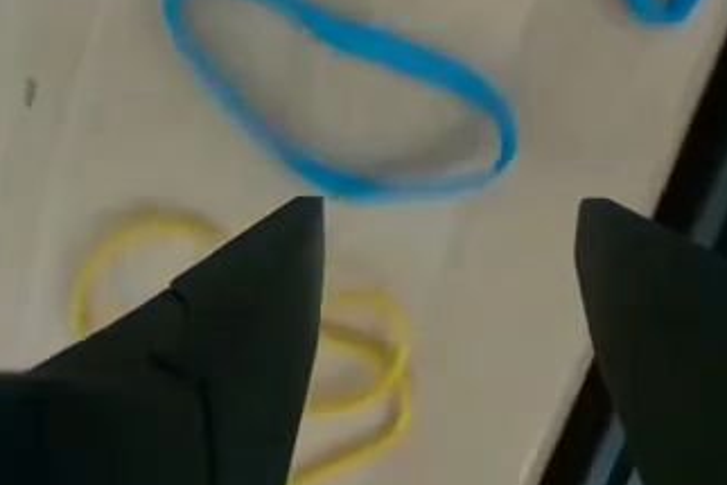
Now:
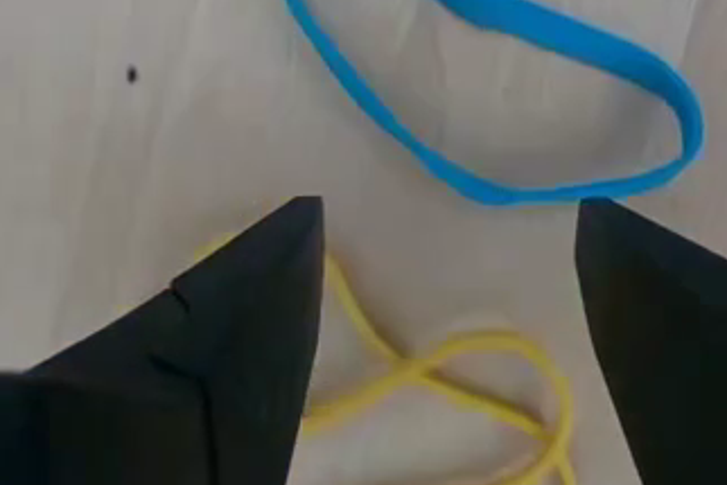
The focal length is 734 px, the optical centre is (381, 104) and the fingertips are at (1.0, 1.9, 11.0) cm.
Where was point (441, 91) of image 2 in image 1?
[306, 101]
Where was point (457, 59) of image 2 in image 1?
[321, 75]
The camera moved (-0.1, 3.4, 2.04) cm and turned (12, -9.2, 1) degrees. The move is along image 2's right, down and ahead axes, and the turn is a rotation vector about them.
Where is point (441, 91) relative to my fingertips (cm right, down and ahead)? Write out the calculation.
Same point in image 1: (306, 101)
Lens distortion: small
Corrected for the turn = (306, 101) rotated by (-12, 9.2, -1) degrees = (426, 257)
Disparity in y = 257 - 91 = 166 px
Pixels from centre = 257 - 104 = 153 px
Depth = (focal length * move down - pixels from centre * move ahead) / disparity = (734 * 3.4 - 153 * 2.04) / 166 = (2495.6 - 312.12) / 166 = 2183.48 / 166 = 13.2 cm
Right of the camera = (x - centre x) * depth / focal length = (441 - 381) * 13.2 / 734 = 1.1 cm
Down from the camera = (y - centre y) * depth / focal length = (91 - 104) * 13.2 / 734 = -0.2 cm
From the fingertips = (right, down, depth) - fingertips = (1.1, -0.2, 13.2) - (1.0, 1.9, 11.0) = (0.1, -2.1, 2.2) cm
Between the fingers? no
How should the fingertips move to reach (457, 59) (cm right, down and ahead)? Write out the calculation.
Same point in image 1: (321, 75)
Lens distortion: small
Corrected for the turn = (321, 75) rotated by (-12, 9.2, -1) degrees = (440, 230)
Disparity in y = 230 - 59 = 171 px
Pixels from centre = 230 - 104 = 126 px
Depth = (focal length * move down - pixels from centre * move ahead) / disparity = (734 * 3.4 - 126 * 2.04) / 171 = (2495.6 - 257.04) / 171 = 2238.56 / 171 = 13.1 cm
Right of the camera = (x - centre x) * depth / focal length = (457 - 381) * 13.1 / 734 = 1.4 cm
Down from the camera = (y - centre y) * depth / focal length = (59 - 104) * 13.1 / 734 = -0.8 cm
From the fingertips = (right, down, depth) - fingertips = (1.4, -0.8, 13.1) - (1.0, 1.9, 11.0) = (0.4, -2.7, 2.1) cm
Between the fingers? no
